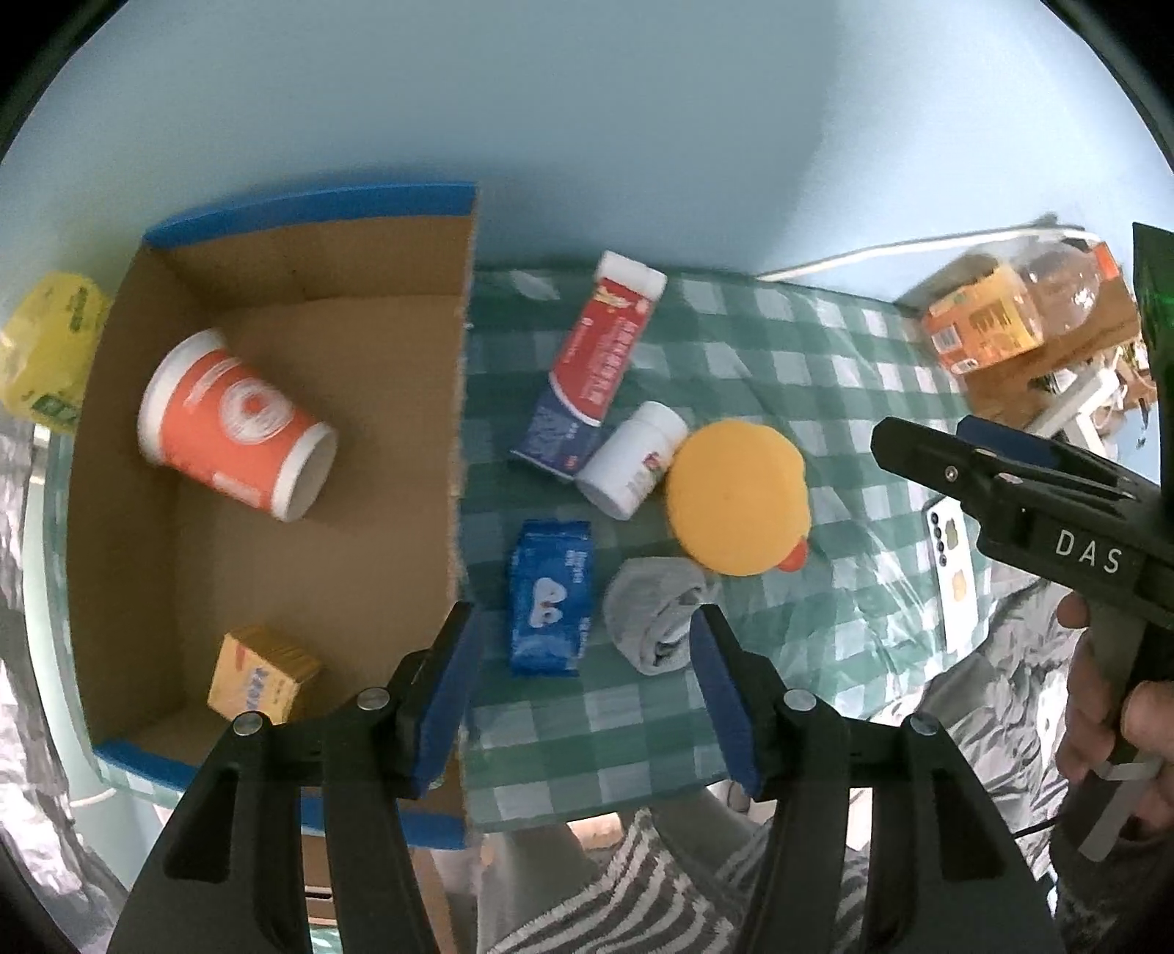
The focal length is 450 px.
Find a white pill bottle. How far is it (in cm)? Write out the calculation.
Pixel: (630, 458)
Edge pixels: (608, 437), (660, 480)
Apparent size = √((660 - 608)² + (480 - 437)²) = 67 px
Real size ≈ 4.0 cm
Distance = focal length · real size / apparent size = 450 · 4.0 / 67 = 26.9 cm
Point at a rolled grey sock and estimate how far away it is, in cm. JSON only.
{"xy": [656, 613], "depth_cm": 26.5}
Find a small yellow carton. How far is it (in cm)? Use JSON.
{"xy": [261, 674], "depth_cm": 18.8}
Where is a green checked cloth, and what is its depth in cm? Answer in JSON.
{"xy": [807, 382], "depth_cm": 30.2}
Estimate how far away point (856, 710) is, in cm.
28.6
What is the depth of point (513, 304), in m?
0.289
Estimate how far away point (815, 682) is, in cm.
28.3
